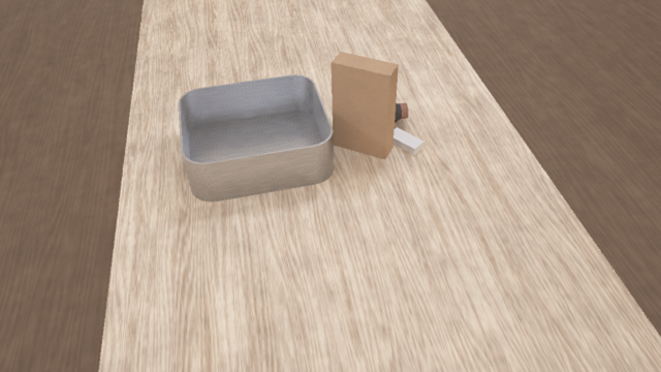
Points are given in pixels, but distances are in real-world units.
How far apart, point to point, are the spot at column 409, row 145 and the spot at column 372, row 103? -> 4.8 in
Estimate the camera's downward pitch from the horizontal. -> 43 deg
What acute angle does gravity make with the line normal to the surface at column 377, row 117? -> 90 deg
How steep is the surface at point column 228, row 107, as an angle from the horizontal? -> 90 deg
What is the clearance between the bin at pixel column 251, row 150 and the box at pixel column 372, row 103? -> 0.5 in
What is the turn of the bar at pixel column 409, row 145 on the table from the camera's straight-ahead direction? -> 46 deg
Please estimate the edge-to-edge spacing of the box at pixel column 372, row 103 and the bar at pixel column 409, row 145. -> 0.3 in
